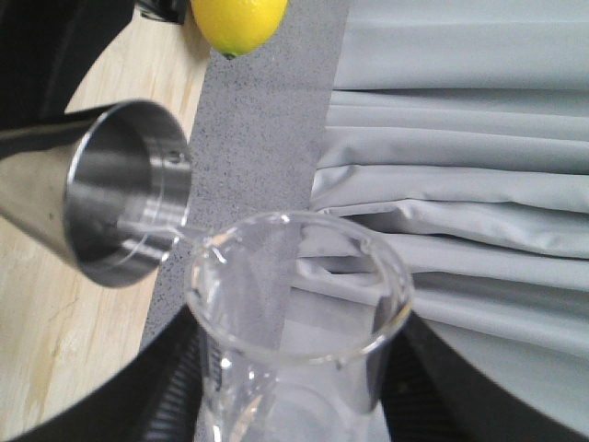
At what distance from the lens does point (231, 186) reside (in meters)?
0.430

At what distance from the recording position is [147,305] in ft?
1.029

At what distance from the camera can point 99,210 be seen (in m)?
0.124

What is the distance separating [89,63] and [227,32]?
0.157 m

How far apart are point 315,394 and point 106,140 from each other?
0.083 m

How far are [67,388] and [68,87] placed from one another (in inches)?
7.65

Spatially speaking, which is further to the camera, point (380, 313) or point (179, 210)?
point (179, 210)

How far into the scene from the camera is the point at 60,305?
24.5 centimetres

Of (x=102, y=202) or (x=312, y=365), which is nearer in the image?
(x=312, y=365)

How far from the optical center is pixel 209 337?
0.092 meters

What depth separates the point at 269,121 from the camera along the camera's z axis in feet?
1.579

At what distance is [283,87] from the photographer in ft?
1.645

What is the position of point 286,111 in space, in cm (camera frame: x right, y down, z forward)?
(-1.3, -11.5, 51.9)

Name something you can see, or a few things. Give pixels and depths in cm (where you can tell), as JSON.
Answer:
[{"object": "clear glass beaker", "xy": [297, 305]}, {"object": "yellow lemon", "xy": [237, 23], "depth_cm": 28.0}]

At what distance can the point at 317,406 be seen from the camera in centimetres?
10.3

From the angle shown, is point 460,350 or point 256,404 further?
point 460,350

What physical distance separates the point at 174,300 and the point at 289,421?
0.287 m

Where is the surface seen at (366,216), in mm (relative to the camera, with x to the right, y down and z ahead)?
(92, 7, 603)
